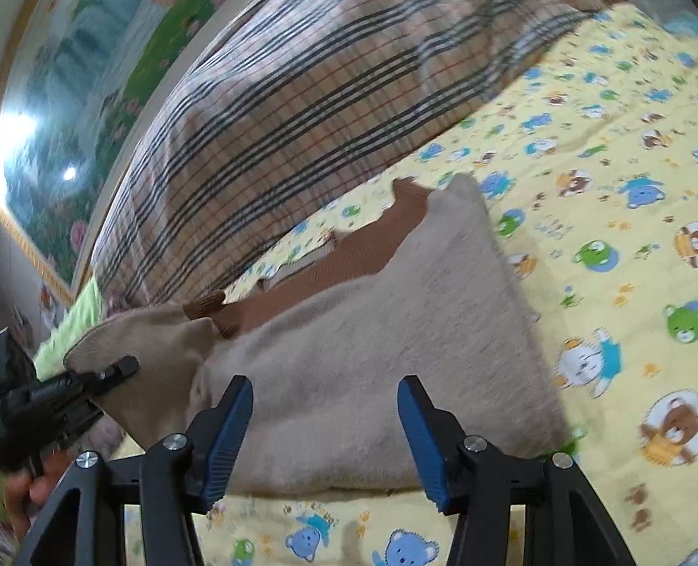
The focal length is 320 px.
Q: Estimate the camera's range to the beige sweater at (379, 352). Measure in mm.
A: 203 millimeters
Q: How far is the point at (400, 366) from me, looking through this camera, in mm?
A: 184 millimeters
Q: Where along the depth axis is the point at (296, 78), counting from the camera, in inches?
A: 15.2 inches
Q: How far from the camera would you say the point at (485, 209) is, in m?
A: 0.222 meters
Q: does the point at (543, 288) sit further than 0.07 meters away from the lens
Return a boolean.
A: True
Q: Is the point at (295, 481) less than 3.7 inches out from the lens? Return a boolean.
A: False
